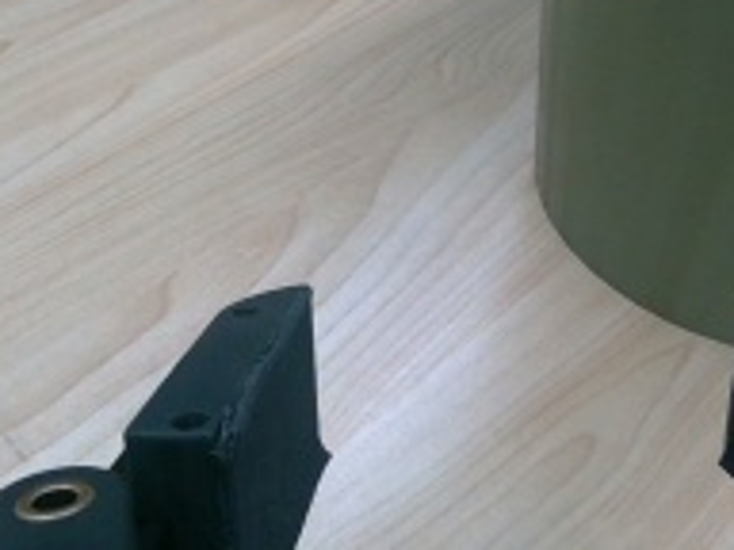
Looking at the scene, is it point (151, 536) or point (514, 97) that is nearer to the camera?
point (151, 536)

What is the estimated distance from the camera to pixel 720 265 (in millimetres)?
225

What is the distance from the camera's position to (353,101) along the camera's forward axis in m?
0.335

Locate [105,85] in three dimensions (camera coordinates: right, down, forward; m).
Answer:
(-0.101, -0.073, 0.346)

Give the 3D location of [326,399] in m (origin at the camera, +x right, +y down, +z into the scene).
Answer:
(-0.011, 0.036, 0.238)

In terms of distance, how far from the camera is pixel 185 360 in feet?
0.301

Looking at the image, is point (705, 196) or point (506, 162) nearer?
point (705, 196)

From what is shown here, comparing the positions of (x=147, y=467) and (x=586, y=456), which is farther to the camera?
(x=586, y=456)

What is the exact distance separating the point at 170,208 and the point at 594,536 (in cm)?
17.8

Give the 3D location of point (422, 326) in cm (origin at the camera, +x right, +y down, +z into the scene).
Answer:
(1.8, 1.6, 25.5)

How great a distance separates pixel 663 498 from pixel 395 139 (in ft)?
0.552

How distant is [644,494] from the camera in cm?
21.2

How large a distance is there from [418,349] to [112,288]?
9.9 cm

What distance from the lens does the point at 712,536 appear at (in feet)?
0.666

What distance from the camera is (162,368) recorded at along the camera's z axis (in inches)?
9.76

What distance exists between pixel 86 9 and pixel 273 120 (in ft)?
0.381

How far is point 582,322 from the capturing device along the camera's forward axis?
25.4cm

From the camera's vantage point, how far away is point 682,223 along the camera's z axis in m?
0.225

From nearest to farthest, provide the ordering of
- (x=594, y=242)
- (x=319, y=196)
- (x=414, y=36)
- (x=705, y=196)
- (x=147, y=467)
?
(x=147, y=467) < (x=705, y=196) < (x=594, y=242) < (x=319, y=196) < (x=414, y=36)

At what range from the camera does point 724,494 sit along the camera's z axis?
211 millimetres

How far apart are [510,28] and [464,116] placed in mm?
68

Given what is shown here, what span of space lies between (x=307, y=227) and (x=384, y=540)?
118 millimetres

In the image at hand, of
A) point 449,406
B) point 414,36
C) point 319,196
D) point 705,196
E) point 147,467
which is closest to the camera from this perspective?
point 147,467
